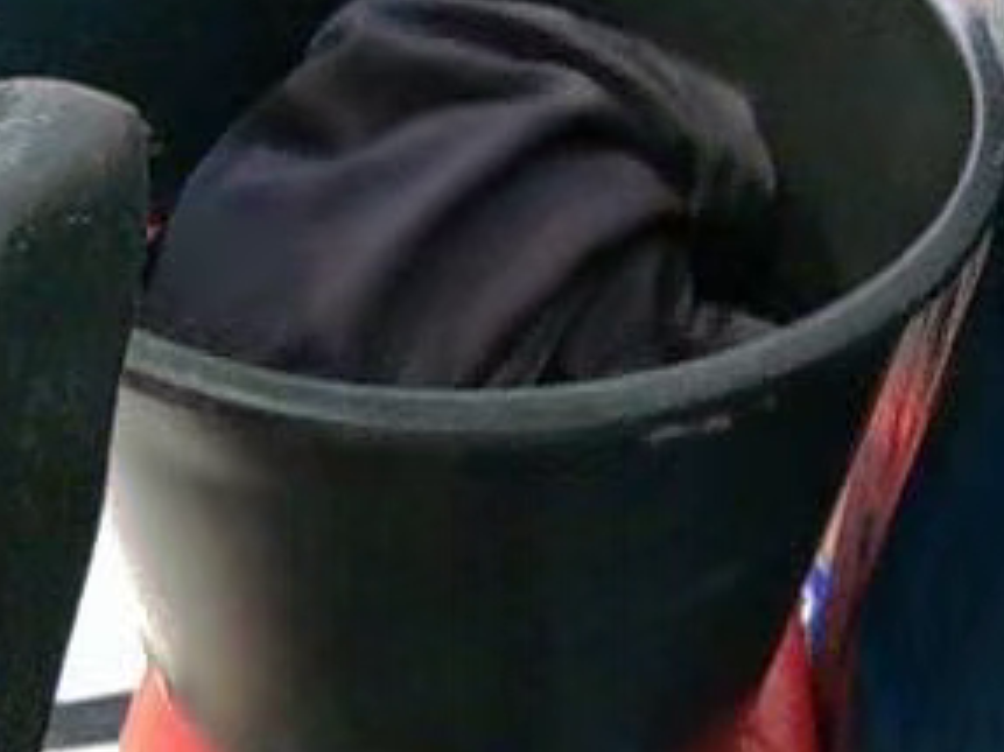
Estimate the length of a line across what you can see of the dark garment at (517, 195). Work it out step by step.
Real size ≈ 20.2 cm
Endpoints: (195, 175), (771, 211)
Size in pixels = √((771 − 195)² + (211 − 175)²) = 577 px
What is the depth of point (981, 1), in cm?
40.0
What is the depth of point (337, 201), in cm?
44.7
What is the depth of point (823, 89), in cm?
48.5
